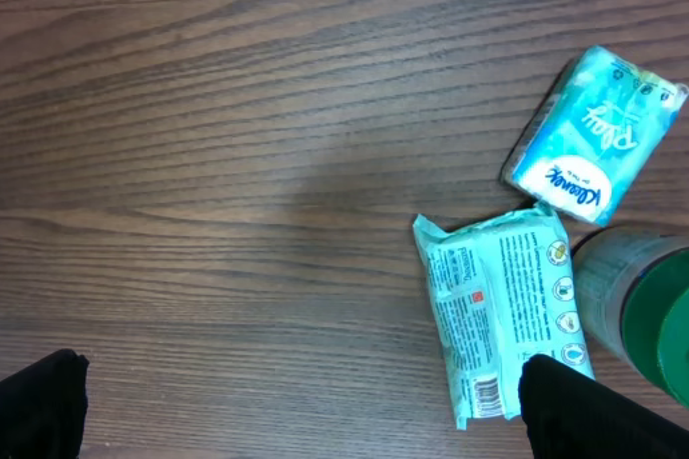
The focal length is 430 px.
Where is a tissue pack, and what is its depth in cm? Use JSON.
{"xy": [592, 131], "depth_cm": 20.6}
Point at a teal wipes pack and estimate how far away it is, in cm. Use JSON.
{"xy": [493, 311], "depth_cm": 22.5}
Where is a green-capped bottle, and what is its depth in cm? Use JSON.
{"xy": [680, 327], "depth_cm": 16.0}
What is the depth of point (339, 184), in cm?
25.2
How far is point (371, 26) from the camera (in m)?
0.24
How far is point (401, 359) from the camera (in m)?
0.26
